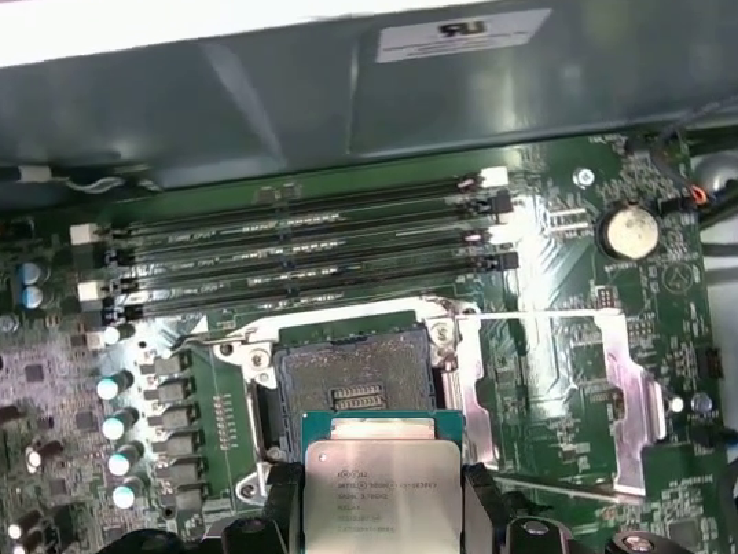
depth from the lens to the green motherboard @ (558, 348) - 22 cm.
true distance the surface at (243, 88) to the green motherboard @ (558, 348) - 16 cm.
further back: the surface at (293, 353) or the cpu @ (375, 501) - The surface at (293, 353).
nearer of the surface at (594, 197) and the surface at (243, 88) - The surface at (243, 88).
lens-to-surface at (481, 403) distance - 21 cm.
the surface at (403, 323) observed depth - 21 cm.
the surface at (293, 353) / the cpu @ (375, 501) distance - 7 cm.
